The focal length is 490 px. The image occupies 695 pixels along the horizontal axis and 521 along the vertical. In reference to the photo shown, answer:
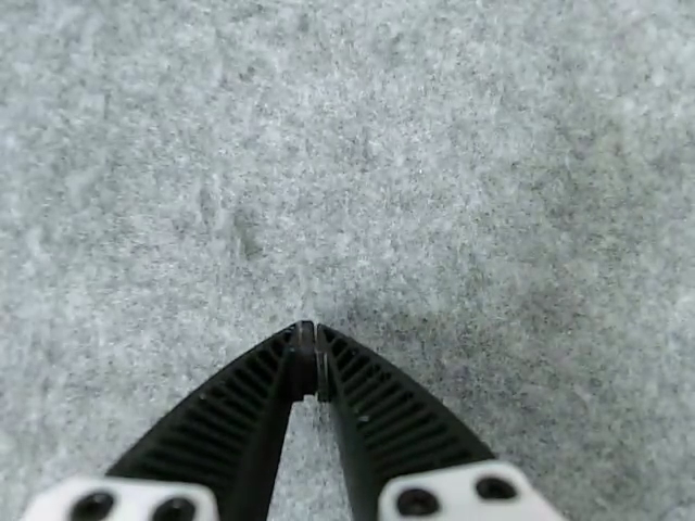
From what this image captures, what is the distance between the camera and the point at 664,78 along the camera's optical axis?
15.8cm

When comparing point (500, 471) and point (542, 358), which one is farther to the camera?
point (542, 358)

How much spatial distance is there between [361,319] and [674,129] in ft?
0.377

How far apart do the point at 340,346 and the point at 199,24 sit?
0.401 feet

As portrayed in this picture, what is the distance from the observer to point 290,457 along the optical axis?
0.462 ft

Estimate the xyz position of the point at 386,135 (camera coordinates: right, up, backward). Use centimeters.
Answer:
(1.7, 3.8, -15.8)

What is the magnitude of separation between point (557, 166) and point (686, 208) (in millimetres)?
40

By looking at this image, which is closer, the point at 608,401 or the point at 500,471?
the point at 500,471

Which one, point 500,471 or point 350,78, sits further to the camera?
point 350,78

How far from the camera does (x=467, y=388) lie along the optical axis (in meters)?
0.142

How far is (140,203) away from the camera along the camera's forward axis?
15.7 centimetres

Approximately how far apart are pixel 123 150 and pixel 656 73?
174mm

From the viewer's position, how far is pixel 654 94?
15.7 cm

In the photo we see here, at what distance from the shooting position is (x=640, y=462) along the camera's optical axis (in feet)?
0.449

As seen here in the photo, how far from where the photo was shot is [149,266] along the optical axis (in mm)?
153

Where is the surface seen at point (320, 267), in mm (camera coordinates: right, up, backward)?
(-4, -4, -150)

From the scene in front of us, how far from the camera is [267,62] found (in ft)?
0.543

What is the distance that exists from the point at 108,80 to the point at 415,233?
0.375 feet

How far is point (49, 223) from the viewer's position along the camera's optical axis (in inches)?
6.15

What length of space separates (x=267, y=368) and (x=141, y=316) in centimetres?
5.8

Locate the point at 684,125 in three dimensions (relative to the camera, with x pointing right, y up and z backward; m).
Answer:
(0.110, 0.040, -0.155)
